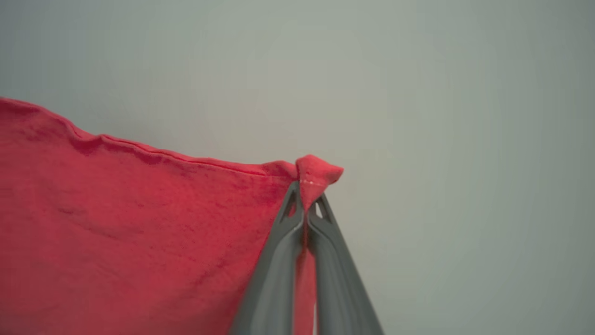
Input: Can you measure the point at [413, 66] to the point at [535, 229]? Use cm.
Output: about 25.6 centimeters
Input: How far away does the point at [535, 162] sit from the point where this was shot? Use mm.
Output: about 267 millimeters
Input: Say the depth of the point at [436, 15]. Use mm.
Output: about 271 millimeters
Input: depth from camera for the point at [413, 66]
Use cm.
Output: about 28.8 centimeters
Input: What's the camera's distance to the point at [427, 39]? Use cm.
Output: about 27.8 centimeters
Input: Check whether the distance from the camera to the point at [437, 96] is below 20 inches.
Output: yes
